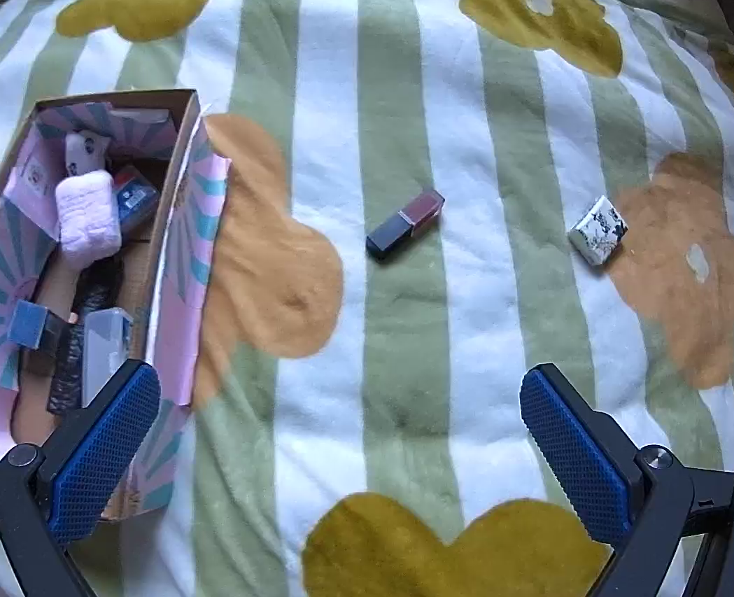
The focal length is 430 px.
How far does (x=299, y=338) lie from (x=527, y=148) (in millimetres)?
291

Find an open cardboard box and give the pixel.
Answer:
(185, 179)

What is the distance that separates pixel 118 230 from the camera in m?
0.33

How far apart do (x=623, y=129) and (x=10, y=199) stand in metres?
0.63

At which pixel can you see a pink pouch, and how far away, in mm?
[87,215], 315 mm

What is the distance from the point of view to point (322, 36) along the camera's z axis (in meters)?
0.44

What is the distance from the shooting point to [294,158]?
0.41 m

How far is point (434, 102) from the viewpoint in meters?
0.42

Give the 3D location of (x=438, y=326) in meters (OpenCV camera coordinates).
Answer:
(0.060, 0.024, 0.358)

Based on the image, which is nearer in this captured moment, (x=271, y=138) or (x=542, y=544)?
(x=542, y=544)

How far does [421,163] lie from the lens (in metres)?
0.40

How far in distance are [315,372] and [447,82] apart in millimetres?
333

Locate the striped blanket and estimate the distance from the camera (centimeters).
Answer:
(398, 109), 42.3 centimeters

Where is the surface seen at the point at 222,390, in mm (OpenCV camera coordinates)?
(-118, 78, 338)

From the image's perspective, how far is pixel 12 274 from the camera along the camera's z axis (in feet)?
0.99

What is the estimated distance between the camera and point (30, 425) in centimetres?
29.2

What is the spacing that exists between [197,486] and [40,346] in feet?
0.59

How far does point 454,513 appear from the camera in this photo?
30.3 centimetres

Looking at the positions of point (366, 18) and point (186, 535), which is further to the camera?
point (366, 18)
